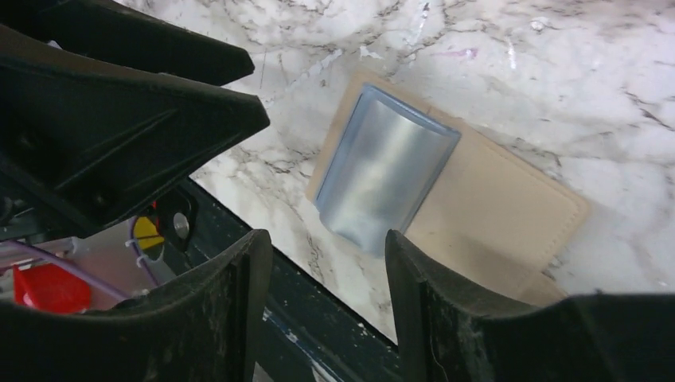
How far is the spot at pixel (569, 107) from me, looking through this camera, in millimetres? -> 165
Work out how far the spot at pixel (241, 262) is from the camera's viewpoint. In millimetres, please. -> 102
In terms of depth, which comes first from the camera: the spot at pixel (275, 347) or the spot at pixel (460, 115)? -> spot at pixel (460, 115)
